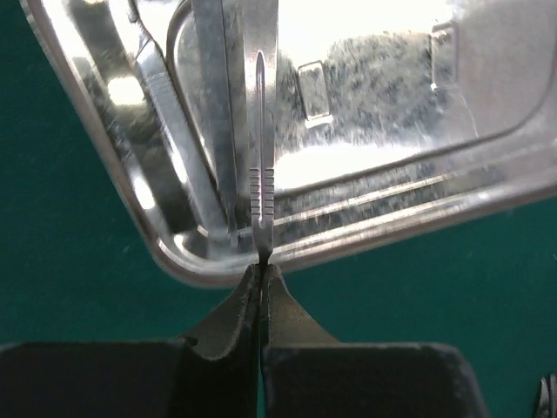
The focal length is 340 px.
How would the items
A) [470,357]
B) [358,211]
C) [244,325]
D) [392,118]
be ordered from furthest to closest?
[470,357] > [358,211] > [392,118] > [244,325]

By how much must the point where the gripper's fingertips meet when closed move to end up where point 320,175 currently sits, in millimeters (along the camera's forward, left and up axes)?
(19, -26, 42)

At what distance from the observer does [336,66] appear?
145 mm

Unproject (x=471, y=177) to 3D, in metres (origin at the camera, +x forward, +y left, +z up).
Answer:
(0.180, -0.100, 0.018)

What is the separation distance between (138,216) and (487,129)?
0.176m

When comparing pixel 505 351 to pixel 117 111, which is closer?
pixel 117 111

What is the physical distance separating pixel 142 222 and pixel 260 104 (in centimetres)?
7.9

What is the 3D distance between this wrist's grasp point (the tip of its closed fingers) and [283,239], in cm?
3.5

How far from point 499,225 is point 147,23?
8.24 inches

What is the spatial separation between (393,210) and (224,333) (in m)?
0.132

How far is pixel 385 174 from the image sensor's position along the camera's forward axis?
0.172 meters

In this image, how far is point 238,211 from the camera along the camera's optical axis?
6.69 inches

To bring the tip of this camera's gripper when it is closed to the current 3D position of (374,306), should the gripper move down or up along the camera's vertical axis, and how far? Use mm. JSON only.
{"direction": "down", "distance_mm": 36}

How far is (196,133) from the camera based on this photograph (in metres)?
0.150

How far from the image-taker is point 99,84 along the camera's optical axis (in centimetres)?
13.5

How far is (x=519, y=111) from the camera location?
16.6 centimetres

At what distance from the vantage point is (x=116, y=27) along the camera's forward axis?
12.7cm

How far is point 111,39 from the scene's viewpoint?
129mm

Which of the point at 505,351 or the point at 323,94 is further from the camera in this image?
the point at 505,351

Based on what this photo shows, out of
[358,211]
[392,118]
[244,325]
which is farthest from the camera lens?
[358,211]

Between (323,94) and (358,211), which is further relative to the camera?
(358,211)

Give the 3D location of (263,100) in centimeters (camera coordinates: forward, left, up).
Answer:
(14.2, 0.9, 4.6)

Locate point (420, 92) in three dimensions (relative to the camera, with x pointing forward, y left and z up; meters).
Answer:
(0.155, -0.063, 0.055)

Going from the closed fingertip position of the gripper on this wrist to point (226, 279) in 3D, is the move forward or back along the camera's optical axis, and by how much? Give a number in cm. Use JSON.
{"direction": "forward", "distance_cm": 3.5}

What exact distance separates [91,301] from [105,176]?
7.5 cm

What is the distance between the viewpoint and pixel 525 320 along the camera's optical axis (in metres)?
0.241

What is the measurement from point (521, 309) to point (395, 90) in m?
0.189
